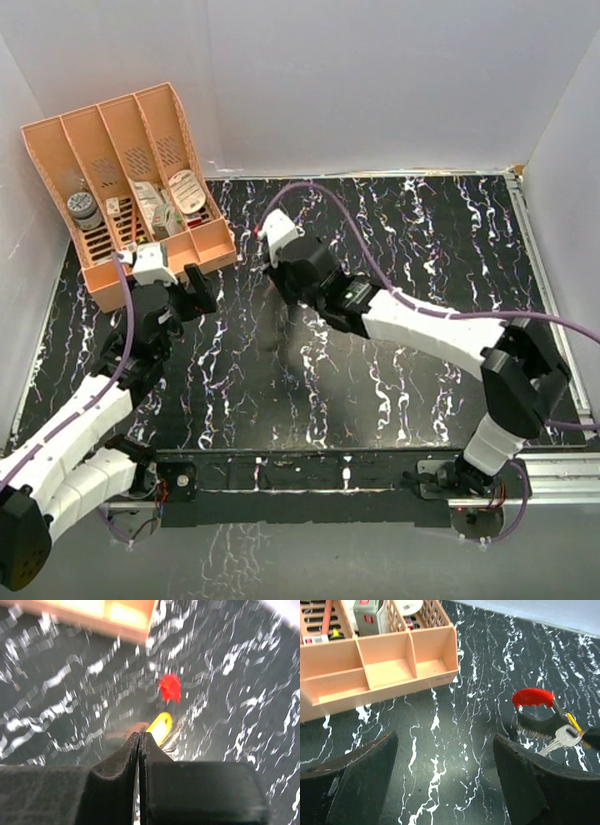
Question: Is the silvery key at column 562, row 737 less than 600 mm from the camera? Answer yes or no.
Answer: yes

Question: Is the point at column 495, row 656 less than 1000 mm from the camera? Answer yes or no.
Answer: yes

Question: Is the point at column 329, row 786 less than 100 mm from the camera? Answer yes or no.
Answer: yes

Question: Is the point at column 387, row 743 less than 60 mm from the camera? Answer yes or no.
Answer: no

